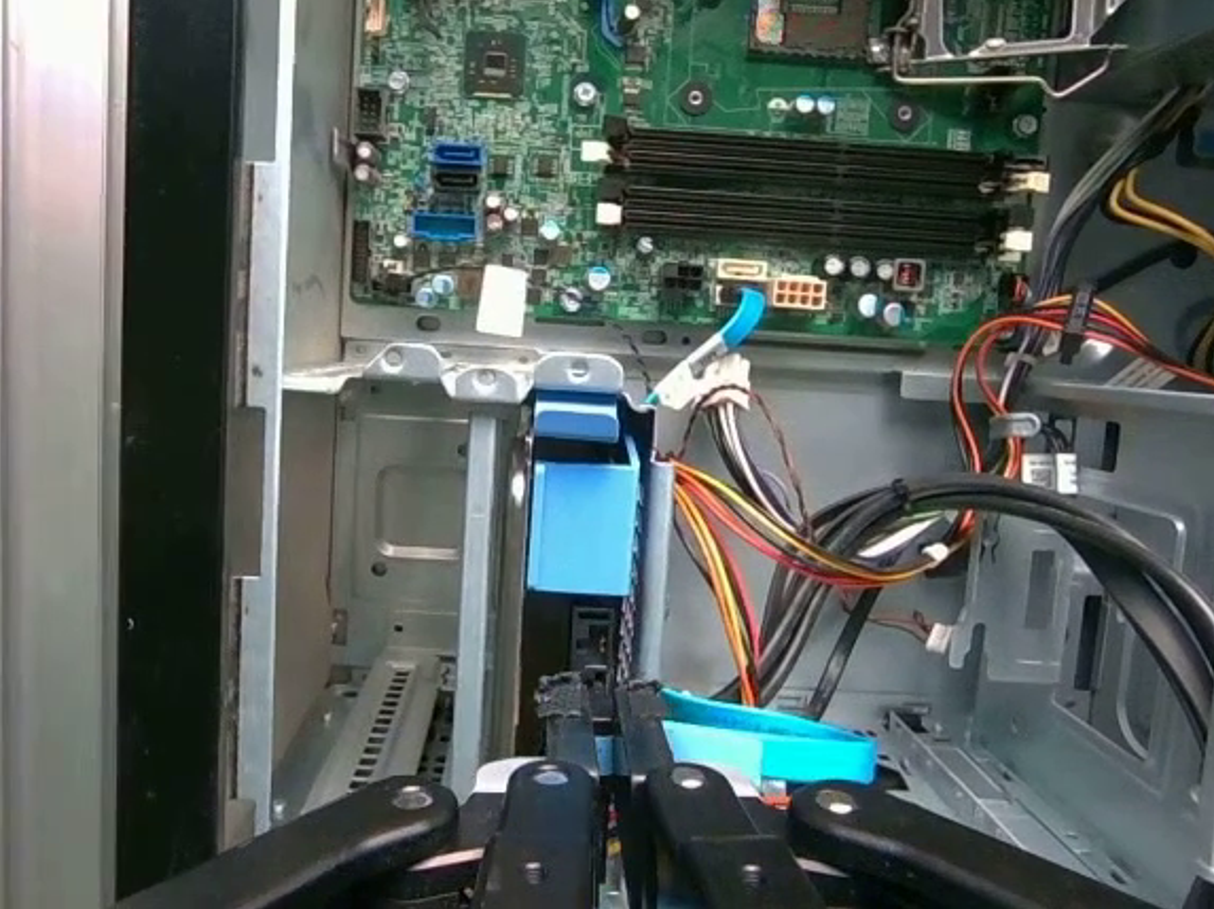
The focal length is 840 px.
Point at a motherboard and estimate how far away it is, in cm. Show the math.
Position in the image: (630, 100)
Edge pixels: (352, 119), (1039, 119)
Size in pixels = 1039 − 352 = 687 px
Actual size ≈ 24.3 cm
Depth = focal length × actual size / size in pixels = 840 × 24.3 / 687 = 29.7 cm
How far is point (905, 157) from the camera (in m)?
0.295
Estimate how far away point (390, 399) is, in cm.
32.0
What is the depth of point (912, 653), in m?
0.329
